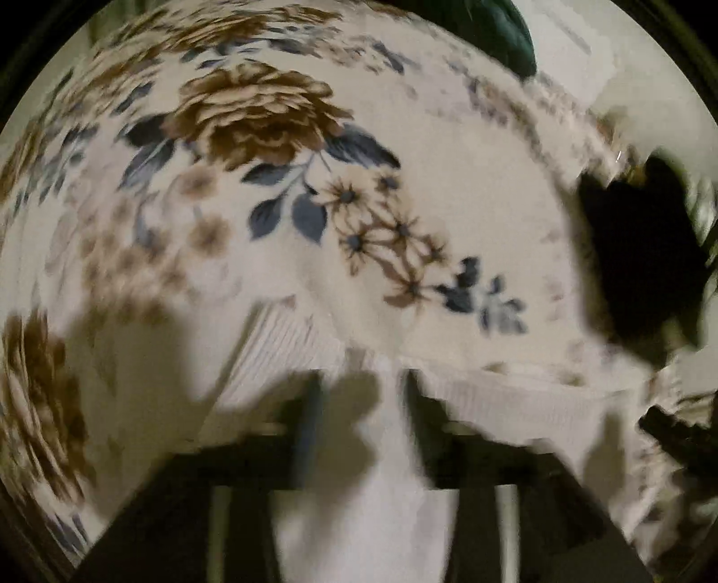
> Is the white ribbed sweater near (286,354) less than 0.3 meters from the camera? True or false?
true
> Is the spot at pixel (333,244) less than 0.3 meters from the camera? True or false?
true
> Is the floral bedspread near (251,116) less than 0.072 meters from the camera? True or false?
false
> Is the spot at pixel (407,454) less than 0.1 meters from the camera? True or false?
false
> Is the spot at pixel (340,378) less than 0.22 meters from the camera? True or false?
true
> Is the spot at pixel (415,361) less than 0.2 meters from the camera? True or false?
true
